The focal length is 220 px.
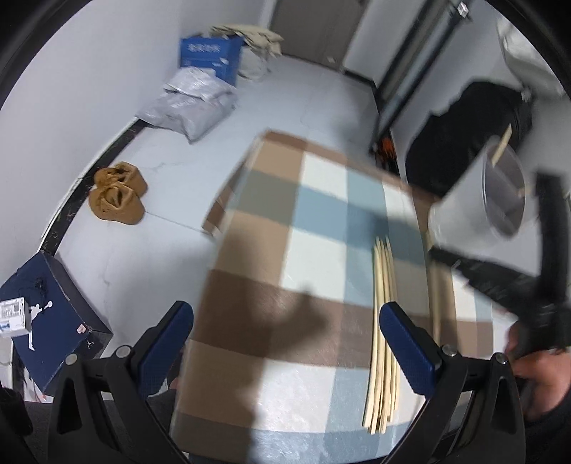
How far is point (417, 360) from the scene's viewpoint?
0.212 feet

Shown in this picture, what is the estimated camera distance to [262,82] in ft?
3.926

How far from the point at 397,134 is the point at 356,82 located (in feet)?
3.870

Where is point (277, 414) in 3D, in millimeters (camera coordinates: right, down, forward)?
(-6, 135, 137)

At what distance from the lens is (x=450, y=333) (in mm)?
208

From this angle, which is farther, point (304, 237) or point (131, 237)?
point (131, 237)

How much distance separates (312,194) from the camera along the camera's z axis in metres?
0.247

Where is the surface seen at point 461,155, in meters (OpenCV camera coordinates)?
(0.421, -0.212, 0.366)

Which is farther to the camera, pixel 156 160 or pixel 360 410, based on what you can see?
pixel 156 160

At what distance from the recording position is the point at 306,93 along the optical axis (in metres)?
1.249

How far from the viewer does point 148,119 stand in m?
0.725

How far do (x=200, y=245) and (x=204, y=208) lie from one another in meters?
0.132

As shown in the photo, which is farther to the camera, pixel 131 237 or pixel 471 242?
pixel 131 237

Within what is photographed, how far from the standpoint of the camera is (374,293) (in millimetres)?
209

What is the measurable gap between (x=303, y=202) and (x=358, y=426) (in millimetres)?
237

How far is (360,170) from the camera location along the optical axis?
0.964ft

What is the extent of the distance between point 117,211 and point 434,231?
766mm

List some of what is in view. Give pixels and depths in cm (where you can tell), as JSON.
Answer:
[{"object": "checked cloth", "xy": [314, 228], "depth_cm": 22.6}, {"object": "door", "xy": [310, 28]}, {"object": "black bag", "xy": [474, 131]}, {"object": "blue carton", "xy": [211, 57]}, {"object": "pale tiled floor", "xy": [285, 106], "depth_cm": 108.6}]
